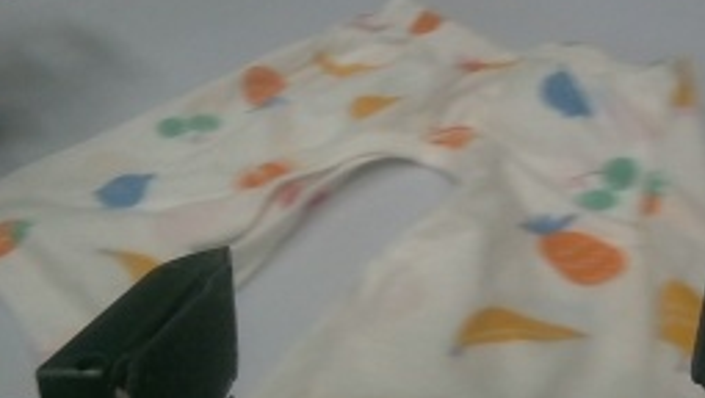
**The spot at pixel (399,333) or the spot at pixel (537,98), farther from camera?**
The spot at pixel (537,98).

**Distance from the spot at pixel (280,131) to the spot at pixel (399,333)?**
140 mm.

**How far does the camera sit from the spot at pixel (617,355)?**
191 mm.

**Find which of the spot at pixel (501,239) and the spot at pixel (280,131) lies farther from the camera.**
The spot at pixel (280,131).

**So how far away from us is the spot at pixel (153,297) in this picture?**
79 mm.

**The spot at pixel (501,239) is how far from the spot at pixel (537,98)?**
75 mm.

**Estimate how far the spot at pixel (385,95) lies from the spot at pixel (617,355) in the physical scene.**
176 mm.

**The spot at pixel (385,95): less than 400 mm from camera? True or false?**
True.

